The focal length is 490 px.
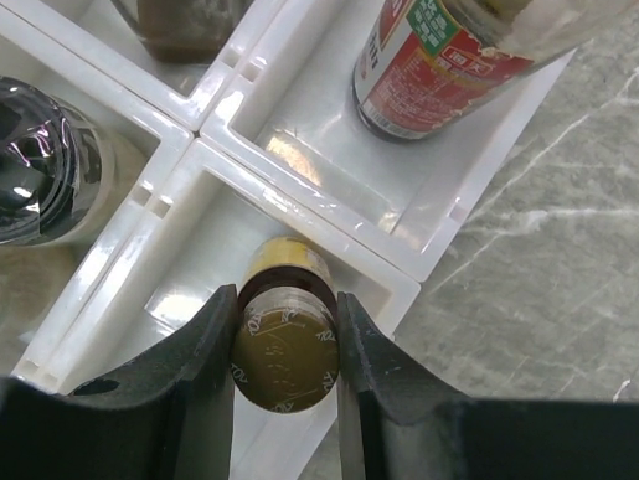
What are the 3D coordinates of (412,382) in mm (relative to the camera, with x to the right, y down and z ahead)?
(15, 24, 81)

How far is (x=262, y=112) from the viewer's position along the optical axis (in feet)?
0.84

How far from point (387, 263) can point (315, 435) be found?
0.08 metres

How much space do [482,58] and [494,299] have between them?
7.42 inches

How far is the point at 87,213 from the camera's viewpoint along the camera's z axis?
0.19m

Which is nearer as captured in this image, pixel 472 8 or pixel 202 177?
pixel 472 8

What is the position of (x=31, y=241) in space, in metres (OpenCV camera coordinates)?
(-0.107, 0.000, 0.178)

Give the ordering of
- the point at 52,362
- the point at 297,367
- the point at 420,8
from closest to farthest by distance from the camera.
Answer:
the point at 297,367 < the point at 420,8 < the point at 52,362

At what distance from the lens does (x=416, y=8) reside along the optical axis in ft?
0.51

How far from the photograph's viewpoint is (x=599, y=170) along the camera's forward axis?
1.008ft

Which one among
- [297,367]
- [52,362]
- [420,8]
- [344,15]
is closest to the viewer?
[297,367]

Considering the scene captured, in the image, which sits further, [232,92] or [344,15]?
[344,15]

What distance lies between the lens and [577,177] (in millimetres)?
306

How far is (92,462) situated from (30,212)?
0.16 m

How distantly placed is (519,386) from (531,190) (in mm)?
124

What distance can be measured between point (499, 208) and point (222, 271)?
0.17 meters

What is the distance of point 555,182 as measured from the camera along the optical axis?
0.30 m

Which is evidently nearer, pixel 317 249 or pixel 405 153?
pixel 317 249

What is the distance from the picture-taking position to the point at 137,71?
0.21 metres

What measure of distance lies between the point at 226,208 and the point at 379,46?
13.1 centimetres

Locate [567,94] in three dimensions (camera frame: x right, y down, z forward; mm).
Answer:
(155, -91, 305)

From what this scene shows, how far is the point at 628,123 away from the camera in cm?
30.9

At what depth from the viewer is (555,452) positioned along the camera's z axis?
0.104 ft
